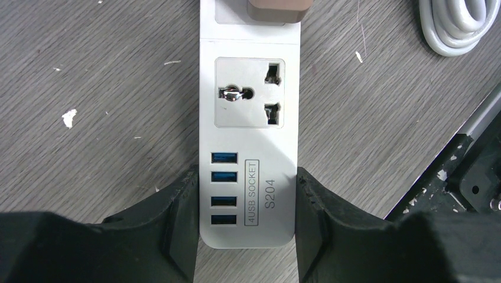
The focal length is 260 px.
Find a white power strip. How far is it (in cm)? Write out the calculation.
Pixel: (249, 48)
Edge pixels: (200, 123), (298, 124)
Apparent size = √((298 - 200)² + (124 - 123)²) = 98 px
Physical size ≈ 4.8 cm
Depth = focal length · physical size / apparent size = 260 · 4.8 / 98 = 12.7 cm
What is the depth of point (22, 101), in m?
0.136
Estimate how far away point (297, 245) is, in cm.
12.8
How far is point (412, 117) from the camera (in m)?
0.184
